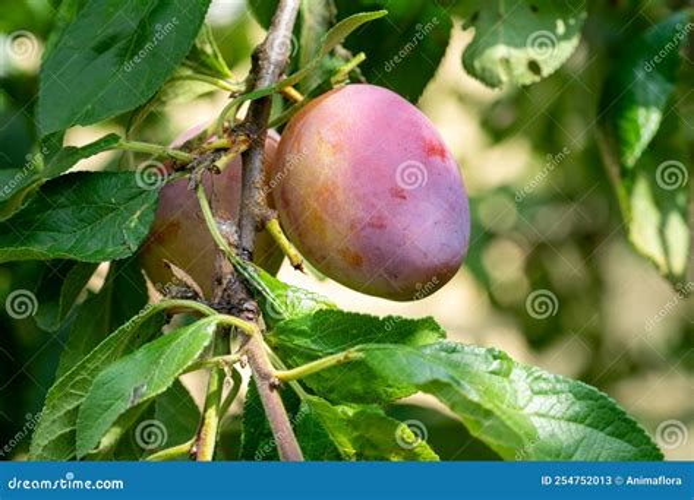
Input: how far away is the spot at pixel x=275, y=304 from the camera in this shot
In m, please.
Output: 0.391
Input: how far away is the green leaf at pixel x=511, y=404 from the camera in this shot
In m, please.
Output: 0.359
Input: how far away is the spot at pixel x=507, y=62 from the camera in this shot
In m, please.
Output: 0.510
